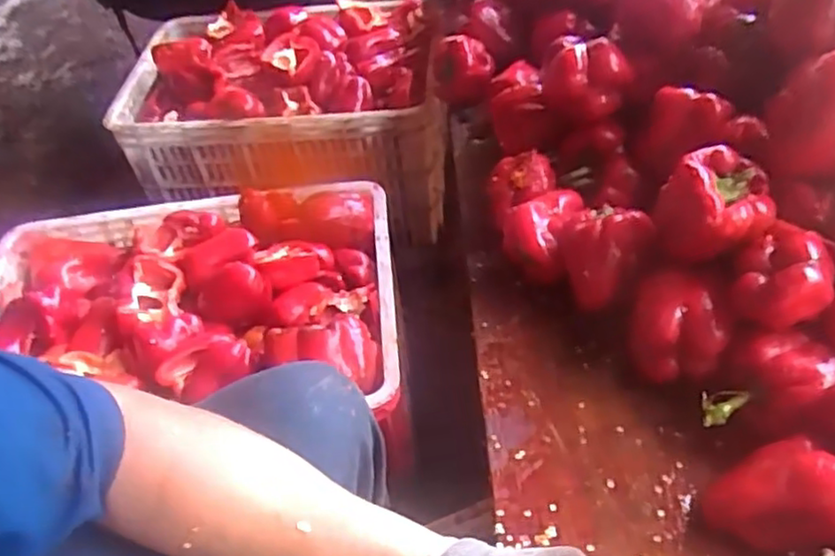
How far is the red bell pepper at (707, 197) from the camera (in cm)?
54.1
